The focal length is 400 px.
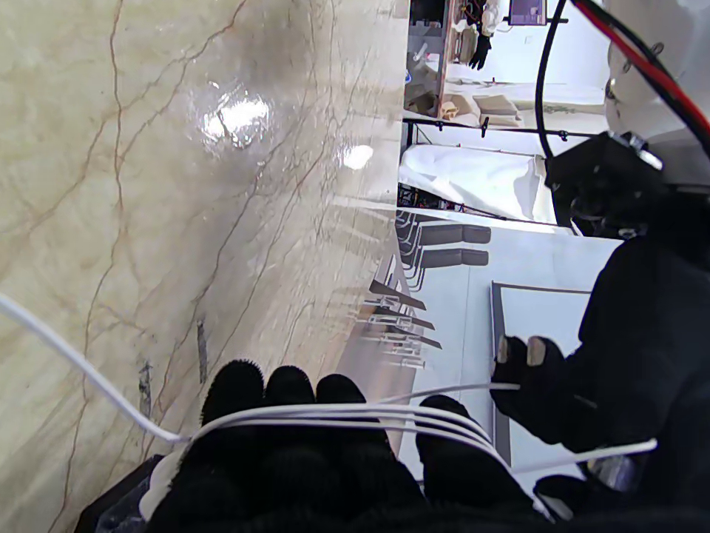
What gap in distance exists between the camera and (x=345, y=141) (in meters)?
0.543

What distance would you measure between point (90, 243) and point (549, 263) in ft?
4.101

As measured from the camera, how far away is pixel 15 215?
0.150m

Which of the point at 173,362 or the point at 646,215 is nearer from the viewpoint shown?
the point at 646,215

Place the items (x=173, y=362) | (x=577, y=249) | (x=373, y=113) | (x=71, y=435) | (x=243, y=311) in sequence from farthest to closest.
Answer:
(x=577, y=249)
(x=373, y=113)
(x=243, y=311)
(x=173, y=362)
(x=71, y=435)

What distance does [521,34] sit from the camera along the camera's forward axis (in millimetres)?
3658

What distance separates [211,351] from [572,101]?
2.862m

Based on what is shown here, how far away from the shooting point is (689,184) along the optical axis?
19.2 cm

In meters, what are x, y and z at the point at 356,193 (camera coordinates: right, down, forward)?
(0.004, -0.118, 0.654)

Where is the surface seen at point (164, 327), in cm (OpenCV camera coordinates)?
(-11.2, 3.6, 24.2)

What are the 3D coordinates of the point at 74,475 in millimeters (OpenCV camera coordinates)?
(-134, 99, 194)

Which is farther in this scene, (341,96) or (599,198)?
(341,96)

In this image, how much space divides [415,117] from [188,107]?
1904 millimetres

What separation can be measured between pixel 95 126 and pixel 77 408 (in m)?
0.128

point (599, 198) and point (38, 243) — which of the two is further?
point (599, 198)

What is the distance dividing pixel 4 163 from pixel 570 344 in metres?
0.973

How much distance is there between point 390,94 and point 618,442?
29.63 inches

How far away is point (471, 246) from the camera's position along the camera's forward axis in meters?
1.254

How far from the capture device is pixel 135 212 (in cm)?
20.7

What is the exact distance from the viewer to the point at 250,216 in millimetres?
323

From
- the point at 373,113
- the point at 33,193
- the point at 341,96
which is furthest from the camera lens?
the point at 373,113

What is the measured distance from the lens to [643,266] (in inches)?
7.47

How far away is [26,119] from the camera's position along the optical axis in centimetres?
14.9
